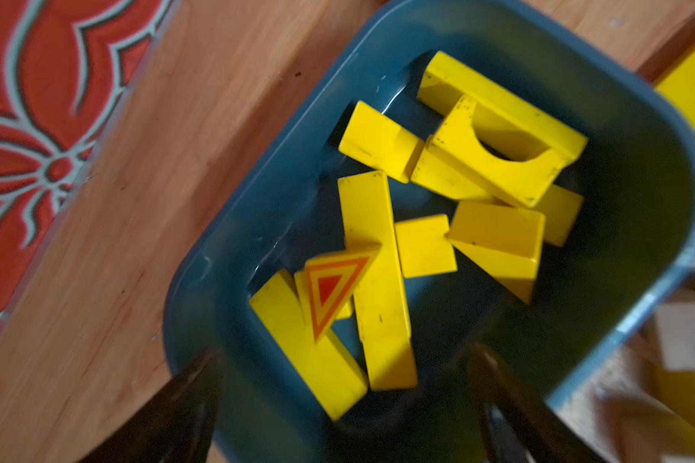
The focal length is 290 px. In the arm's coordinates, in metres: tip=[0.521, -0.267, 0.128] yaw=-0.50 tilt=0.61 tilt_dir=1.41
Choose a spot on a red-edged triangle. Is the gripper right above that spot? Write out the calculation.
Red-edged triangle: at (332, 290)
Going straight down, the gripper lands at: (372, 304)
Gap right in the image ≈ -0.016 m
Gap up in the image ≈ 0.012 m
Image right, in the arm's axes = (cos(yaw), sin(yaw)) = (cos(-0.50), sin(-0.50)) = (0.878, -0.479)
Image up, in the arm's axes = (-sin(yaw), cos(yaw)) = (0.479, 0.878)
Move = gap right · image right + gap up · image up = -0.016 · (0.878, -0.479) + 0.012 · (0.479, 0.878) = (-0.008, 0.018) m
New position = tip + move = (0.521, -0.267) + (-0.008, 0.018) = (0.513, -0.249) m
Distance to move = √((-0.008)² + 0.018²) = 0.01970 m
Lined up (within 0.02 m)? 0.01970 < 0.02, so yes
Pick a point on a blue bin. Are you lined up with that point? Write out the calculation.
Blue bin: at (283, 133)
Going straight down, the gripper lands at: (372, 304)
Gap right in the image ≈ -0.040 m
Gap up in the image ≈ 0.085 m
Image right, in the arm's axes = (cos(yaw), sin(yaw)) = (cos(-0.50), sin(-0.50)) = (0.878, -0.479)
Image up, in the arm's axes = (-sin(yaw), cos(yaw)) = (0.479, 0.878)
Move = gap right · image right + gap up · image up = -0.040 · (0.878, -0.479) + 0.085 · (0.479, 0.878) = (0.006, 0.094) m
New position = tip + move = (0.521, -0.267) + (0.006, 0.094) = (0.527, -0.173) m
Distance to move = √(0.006² + 0.094²) = 0.094 m
Lined up (within 0.02 m)? 0.094 ≥ 0.02, so no
